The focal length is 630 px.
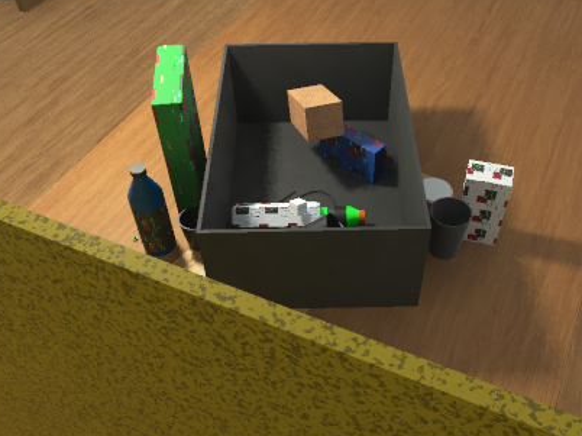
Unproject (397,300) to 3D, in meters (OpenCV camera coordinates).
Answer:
(0.206, 0.160, 1.204)

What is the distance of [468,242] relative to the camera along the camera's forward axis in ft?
4.360

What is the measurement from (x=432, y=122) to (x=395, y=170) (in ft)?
0.757

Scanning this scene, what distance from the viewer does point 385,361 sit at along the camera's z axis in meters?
0.455

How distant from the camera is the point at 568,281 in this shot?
1.242m

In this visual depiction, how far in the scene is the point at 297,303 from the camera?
1214 mm

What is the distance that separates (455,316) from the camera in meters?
1.195

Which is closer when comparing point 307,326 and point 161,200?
point 307,326

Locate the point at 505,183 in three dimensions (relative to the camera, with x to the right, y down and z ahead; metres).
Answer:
(0.416, -0.068, 1.205)

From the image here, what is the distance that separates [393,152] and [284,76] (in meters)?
0.320

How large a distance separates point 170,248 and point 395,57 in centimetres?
66.6

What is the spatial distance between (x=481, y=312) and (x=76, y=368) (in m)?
0.764

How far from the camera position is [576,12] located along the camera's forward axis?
1.994m

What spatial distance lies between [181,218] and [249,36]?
0.838 m

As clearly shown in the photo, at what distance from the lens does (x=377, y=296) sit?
47.06 inches

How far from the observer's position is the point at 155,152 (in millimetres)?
1581

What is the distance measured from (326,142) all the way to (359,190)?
144 millimetres

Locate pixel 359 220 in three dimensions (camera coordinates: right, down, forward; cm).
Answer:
(14.7, 0.6, 134.0)

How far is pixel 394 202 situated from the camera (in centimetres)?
142.1
